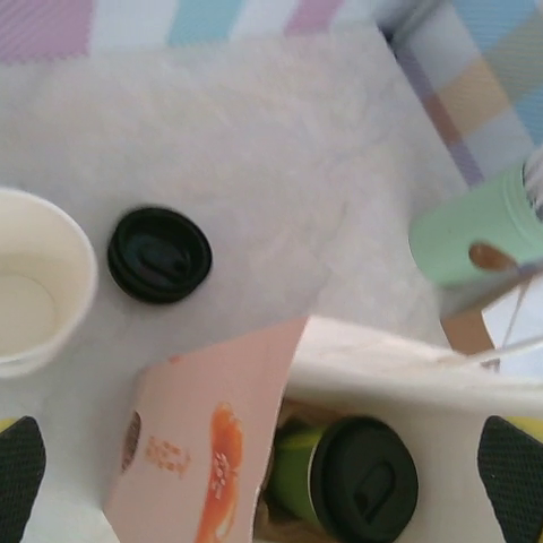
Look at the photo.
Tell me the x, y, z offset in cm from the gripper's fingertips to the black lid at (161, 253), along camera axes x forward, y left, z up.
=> (30.3, 8.5, 5.2)
